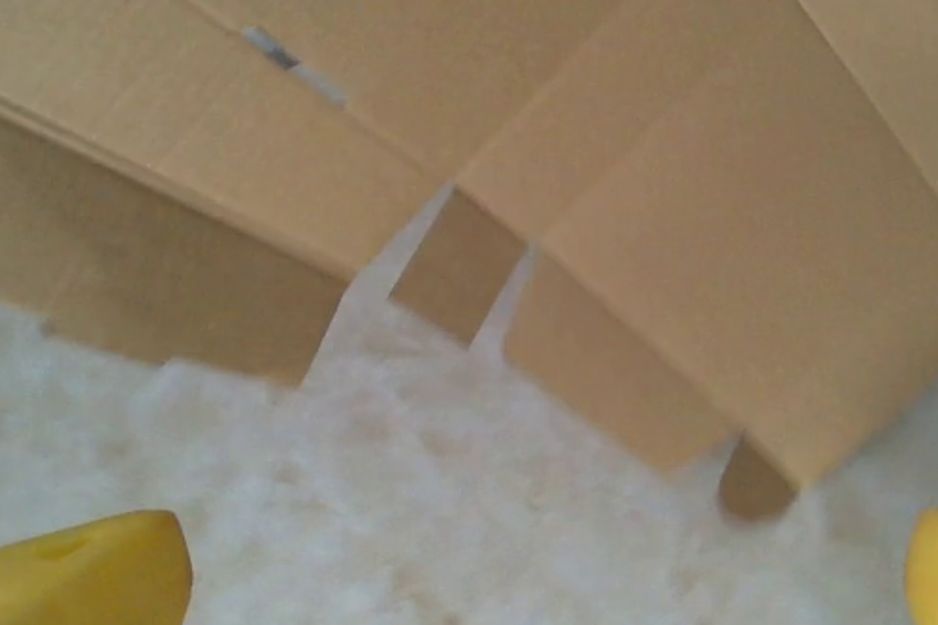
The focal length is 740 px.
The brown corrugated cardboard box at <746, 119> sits 23.5 centimeters from the gripper's fingertips.
